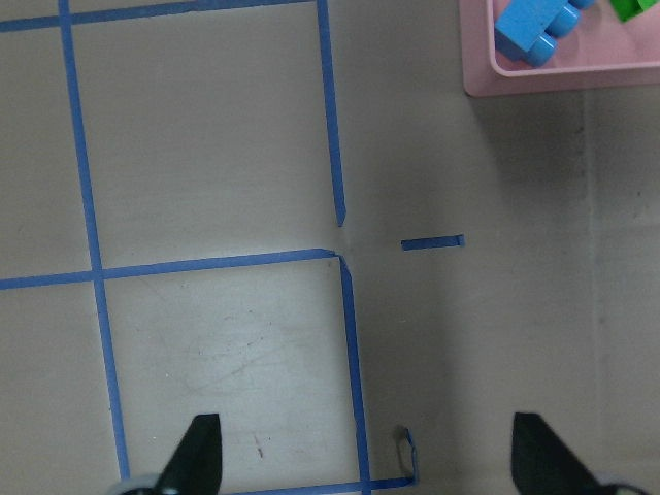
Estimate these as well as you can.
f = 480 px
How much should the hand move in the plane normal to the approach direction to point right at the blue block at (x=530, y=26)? The gripper should go 15.6 cm to the right and 22.0 cm up.
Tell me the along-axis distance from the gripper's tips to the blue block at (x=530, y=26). 28.0 cm along the approach axis.
